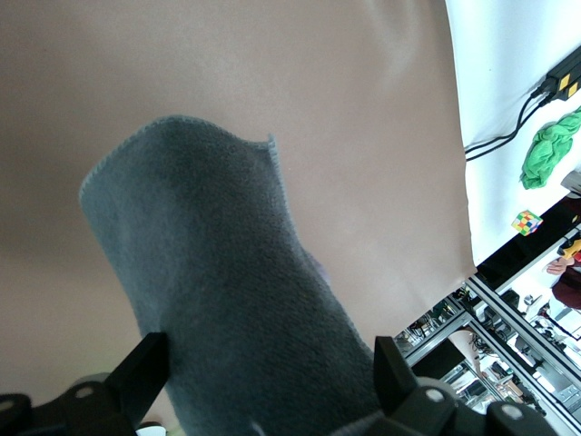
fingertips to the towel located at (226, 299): 40 mm.
